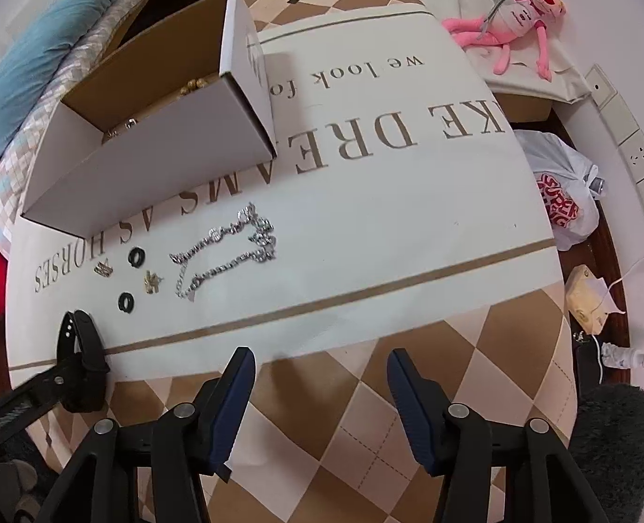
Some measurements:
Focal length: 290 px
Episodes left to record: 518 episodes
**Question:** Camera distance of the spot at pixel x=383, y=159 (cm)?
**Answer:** 15.6 cm.

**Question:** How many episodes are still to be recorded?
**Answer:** There are 518 episodes left to record.

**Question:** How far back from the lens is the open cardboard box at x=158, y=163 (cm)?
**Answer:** 13.9 cm.

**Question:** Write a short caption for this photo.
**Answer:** Robot gripper above scattered jewellery

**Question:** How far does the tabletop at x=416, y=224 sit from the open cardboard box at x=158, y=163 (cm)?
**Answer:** 14.6 cm.

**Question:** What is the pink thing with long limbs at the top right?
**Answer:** It looks like a pink soft toy.

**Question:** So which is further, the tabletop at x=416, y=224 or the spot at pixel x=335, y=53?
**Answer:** The spot at pixel x=335, y=53.

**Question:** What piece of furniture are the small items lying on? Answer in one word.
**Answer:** Table

